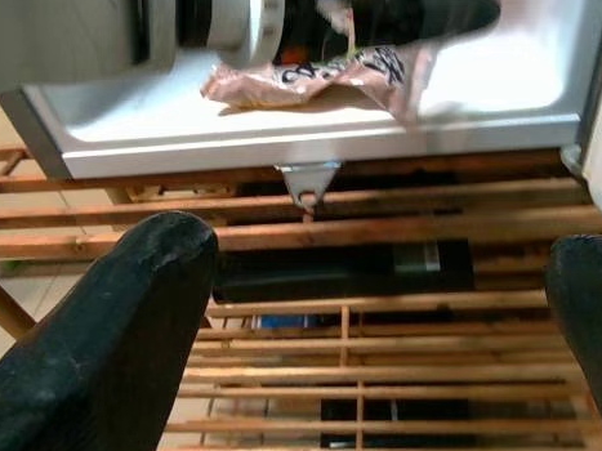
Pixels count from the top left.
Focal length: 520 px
measured depth of the spot at (79, 329) ... 2.6 inches
deeper of the spot at (566, 80) and the spot at (79, 110) ... the spot at (79, 110)
camera-to-crinkled snack packet located at (317, 76) distance ... 13.6 inches
farther object (the spot at (21, 241) | the spot at (233, 304)) ... the spot at (233, 304)
the spot at (164, 276) depth value ... 3.1 inches
measured depth of the spot at (188, 175) ... 15.8 inches
